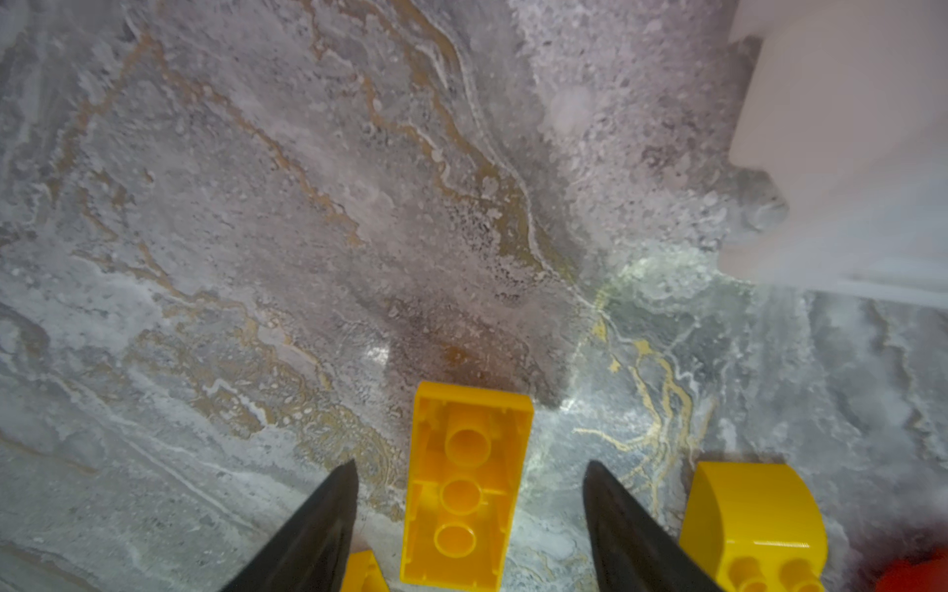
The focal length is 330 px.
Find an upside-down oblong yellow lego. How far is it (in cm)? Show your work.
Location: (464, 487)
Edge pixels: (408, 481), (516, 495)
Apparent span = √((516 - 408)² + (495 - 481)²) = 109 px
Actual span ≈ 3.2 cm
Distance = focal length · actual span / apparent span = 330 · 3.2 / 109 = 9.7 cm
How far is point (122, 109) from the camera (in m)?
0.09
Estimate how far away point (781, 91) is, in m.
0.09
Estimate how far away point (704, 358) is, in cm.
10.8
